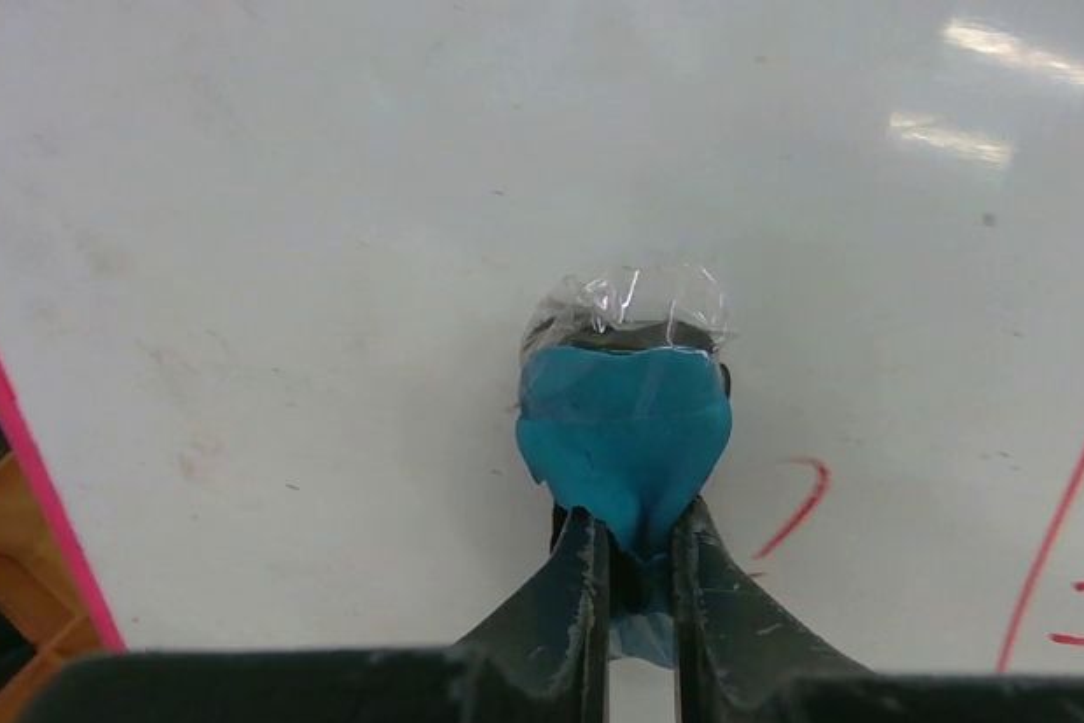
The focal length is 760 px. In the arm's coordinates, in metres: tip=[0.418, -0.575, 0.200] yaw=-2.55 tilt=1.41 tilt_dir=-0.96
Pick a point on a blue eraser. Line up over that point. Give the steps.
Blue eraser: pixel (626, 426)
Going straight down, the gripper lands at: (648, 518)
Offset right in the image ~ -0.001 m
Offset up in the image ~ 0.001 m
Image right, in the arm's axes = (cos(yaw), sin(yaw)) = (cos(-2.55), sin(-2.55)) = (-0.830, -0.558)
Image up, in the arm's axes = (-sin(yaw), cos(yaw)) = (0.558, -0.830)
Move = offset right * image right + offset up * image up = -0.001 * (-0.830, -0.558) + 0.001 * (0.558, -0.830) = (0.001, 0.000) m
Goal = tip + move = (0.418, -0.575) + (0.001, 0.000) = (0.419, -0.575) m
Length of the move = sqrt(0.001**2 + 0.000**2) = 0.001 m
Lined up to begin with (within 0.02 m)? 0.001 < 0.02, so yes
